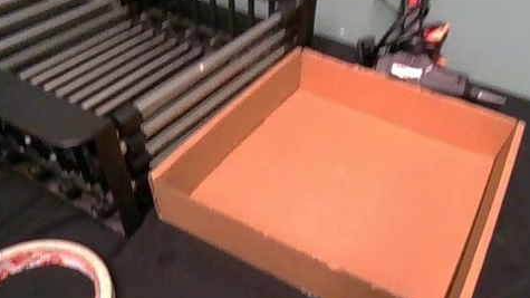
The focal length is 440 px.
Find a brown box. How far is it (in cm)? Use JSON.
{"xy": [354, 183], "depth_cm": 33.4}
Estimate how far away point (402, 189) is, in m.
0.333
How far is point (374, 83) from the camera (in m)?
0.376
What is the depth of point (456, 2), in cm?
40.8
